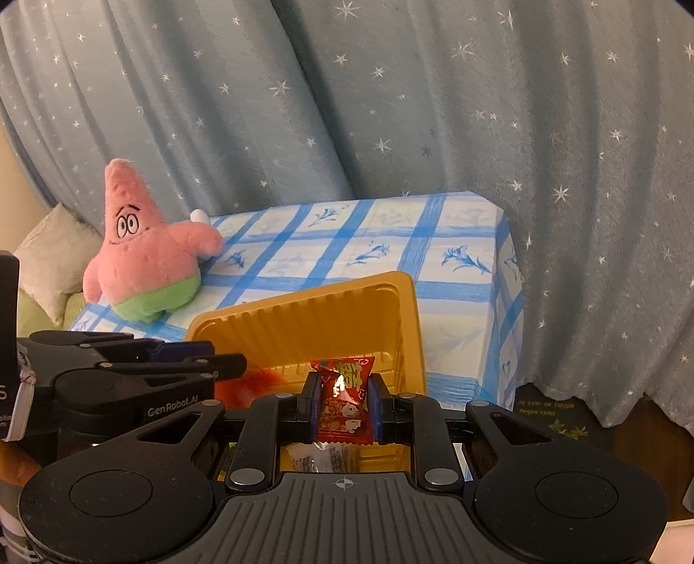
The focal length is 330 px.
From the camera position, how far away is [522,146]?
418 mm

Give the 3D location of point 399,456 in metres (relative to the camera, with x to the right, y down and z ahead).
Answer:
(0.038, 0.123, 0.211)

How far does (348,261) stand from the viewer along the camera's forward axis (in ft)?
1.395

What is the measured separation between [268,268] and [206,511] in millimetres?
442

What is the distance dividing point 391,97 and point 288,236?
0.292 metres

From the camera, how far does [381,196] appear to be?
625mm

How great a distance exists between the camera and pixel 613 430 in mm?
685

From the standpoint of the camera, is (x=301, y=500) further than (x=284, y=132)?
No

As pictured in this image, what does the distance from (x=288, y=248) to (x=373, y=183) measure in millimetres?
228

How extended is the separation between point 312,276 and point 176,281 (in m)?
0.196

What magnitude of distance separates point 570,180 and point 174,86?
2.617 feet

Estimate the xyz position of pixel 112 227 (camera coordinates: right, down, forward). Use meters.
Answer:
(-0.343, -0.085, 0.395)

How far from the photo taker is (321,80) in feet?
1.626

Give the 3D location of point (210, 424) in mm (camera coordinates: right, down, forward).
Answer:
(-35, 36, 75)

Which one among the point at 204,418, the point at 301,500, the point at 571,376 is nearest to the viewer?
the point at 301,500

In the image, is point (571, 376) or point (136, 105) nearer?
point (136, 105)

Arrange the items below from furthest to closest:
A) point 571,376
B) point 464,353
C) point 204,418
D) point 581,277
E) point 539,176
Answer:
point 571,376, point 581,277, point 539,176, point 464,353, point 204,418

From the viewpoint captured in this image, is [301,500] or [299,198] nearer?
[301,500]

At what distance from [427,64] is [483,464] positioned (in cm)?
49.7

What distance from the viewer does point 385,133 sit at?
542 millimetres

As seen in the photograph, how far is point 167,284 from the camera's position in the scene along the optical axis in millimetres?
416

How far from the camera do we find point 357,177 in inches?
24.32

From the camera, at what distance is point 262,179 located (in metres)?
0.767
